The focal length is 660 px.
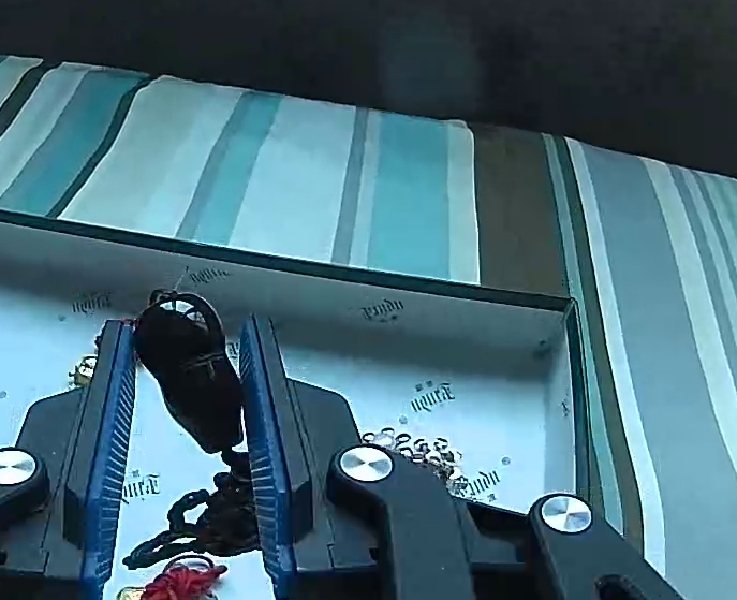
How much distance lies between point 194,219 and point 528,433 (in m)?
0.186

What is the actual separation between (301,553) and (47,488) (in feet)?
0.106

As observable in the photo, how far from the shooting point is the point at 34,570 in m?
0.063

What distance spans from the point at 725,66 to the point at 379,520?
67.8cm

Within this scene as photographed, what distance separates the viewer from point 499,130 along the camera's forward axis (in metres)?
0.405

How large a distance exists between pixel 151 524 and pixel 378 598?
0.169m

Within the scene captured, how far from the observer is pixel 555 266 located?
1.115ft

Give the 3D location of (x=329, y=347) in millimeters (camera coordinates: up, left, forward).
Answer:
(-19, 16, 272)

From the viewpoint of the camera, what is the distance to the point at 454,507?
79mm

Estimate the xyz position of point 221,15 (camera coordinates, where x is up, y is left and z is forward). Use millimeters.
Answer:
(279, 137, 590)

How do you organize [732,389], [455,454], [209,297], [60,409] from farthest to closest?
[732,389] → [209,297] → [455,454] → [60,409]

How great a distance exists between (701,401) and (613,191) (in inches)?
5.78

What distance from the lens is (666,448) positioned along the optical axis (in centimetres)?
26.9

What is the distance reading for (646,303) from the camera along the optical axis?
33.0cm

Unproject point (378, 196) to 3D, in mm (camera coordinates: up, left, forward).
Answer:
(54, -6, 348)

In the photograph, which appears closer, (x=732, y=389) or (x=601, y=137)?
(x=732, y=389)

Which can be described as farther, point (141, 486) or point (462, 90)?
point (462, 90)

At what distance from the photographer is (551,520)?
0.255 ft

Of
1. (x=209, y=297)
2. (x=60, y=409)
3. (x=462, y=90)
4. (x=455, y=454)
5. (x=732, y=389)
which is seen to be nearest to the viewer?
(x=60, y=409)

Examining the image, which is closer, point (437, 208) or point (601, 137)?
point (437, 208)

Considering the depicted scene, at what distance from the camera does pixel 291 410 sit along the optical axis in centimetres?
9.5

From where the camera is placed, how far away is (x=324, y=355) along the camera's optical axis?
27.1 cm

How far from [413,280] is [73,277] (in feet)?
0.483
